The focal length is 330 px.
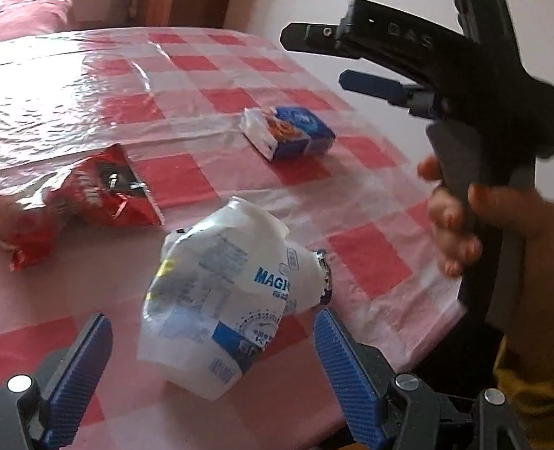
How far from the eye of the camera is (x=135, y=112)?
27.3cm

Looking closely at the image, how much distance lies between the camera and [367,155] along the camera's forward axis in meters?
0.35

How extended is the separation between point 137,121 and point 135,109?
23mm

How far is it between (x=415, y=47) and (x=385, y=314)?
0.519 ft

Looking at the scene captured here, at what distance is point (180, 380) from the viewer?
4.46 inches

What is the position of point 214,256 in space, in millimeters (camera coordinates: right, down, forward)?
(-28, 14, 147)

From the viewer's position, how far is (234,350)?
0.414 ft

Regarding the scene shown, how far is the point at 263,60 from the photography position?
1.547 ft

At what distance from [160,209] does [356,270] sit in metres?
0.14

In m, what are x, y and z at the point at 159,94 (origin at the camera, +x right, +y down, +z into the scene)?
(-0.117, -0.137, 0.308)

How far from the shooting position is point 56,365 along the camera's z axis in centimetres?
7.0

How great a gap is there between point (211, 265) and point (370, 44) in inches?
4.94

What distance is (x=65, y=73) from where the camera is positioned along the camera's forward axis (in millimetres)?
294

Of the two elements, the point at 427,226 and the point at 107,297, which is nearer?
the point at 107,297

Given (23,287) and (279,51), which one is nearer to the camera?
(23,287)

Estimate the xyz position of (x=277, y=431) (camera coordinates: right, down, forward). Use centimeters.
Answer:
(0.5, 9.7, 13.5)

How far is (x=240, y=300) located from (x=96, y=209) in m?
0.09

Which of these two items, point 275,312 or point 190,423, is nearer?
point 190,423

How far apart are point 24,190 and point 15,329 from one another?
7.7 centimetres

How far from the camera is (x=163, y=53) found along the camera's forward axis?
395mm

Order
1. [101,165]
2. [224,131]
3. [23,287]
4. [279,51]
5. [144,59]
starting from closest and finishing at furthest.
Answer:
[23,287] → [101,165] → [224,131] → [144,59] → [279,51]

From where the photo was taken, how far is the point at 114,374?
0.13 m

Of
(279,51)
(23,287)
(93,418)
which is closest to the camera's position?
(93,418)
